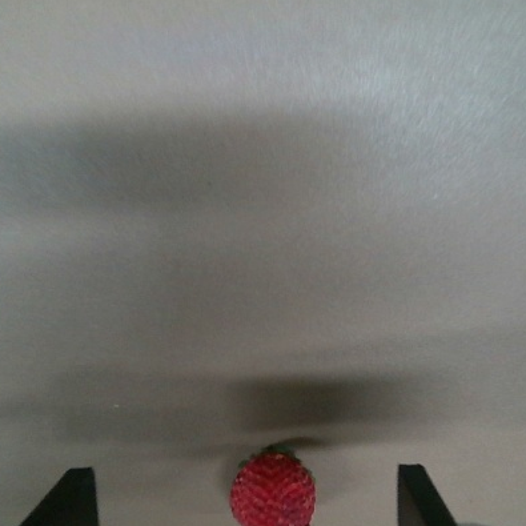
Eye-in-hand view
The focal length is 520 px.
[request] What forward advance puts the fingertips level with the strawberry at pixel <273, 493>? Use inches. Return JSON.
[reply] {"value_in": 1.0}
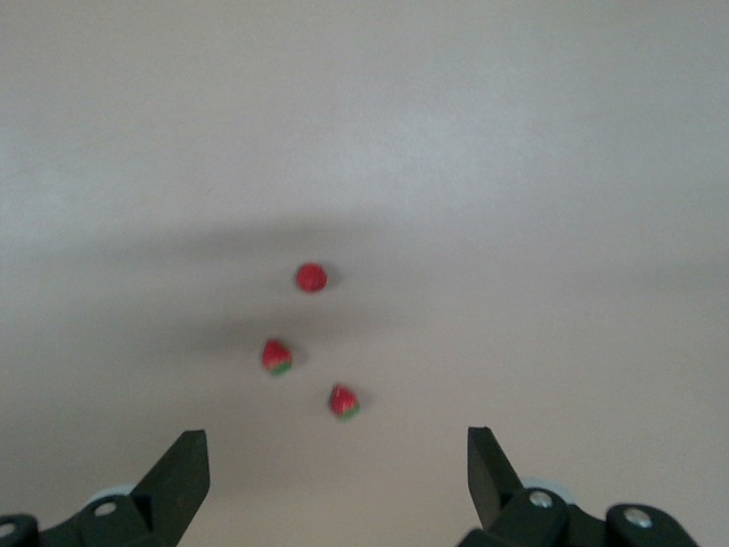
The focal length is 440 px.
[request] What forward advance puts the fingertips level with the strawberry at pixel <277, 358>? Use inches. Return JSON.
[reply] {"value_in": 12.4}
